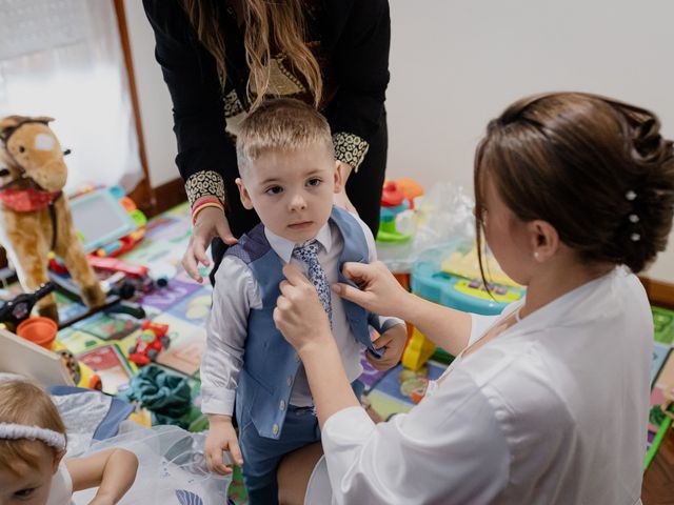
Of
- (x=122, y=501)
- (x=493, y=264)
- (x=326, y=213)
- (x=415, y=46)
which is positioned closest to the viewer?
(x=326, y=213)

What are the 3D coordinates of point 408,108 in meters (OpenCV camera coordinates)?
(0.33, -0.67, 2.75)

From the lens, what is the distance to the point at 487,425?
65cm

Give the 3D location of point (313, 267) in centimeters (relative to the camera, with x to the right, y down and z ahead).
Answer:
(-4, 3, 105)

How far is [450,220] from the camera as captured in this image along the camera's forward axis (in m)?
2.37

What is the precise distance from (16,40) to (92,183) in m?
0.70

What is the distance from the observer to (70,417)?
1.52 metres

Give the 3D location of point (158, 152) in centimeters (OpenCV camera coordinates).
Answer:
(-95, -54, 314)

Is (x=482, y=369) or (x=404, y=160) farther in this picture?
(x=404, y=160)

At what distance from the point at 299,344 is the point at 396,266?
128 cm

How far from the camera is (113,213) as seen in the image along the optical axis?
2.77 meters

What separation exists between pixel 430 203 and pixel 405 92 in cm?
59

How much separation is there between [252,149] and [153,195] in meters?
2.40

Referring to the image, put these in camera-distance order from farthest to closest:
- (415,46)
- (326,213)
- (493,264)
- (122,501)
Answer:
(415,46)
(493,264)
(122,501)
(326,213)

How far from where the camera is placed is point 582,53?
7.34ft

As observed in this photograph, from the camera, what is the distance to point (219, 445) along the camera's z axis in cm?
102

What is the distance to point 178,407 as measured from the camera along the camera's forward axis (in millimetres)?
1785

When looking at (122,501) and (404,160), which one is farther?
(404,160)

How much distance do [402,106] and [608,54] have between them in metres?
0.91

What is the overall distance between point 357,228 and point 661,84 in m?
1.63

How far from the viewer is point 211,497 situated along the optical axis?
1.30 meters

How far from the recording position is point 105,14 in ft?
8.87
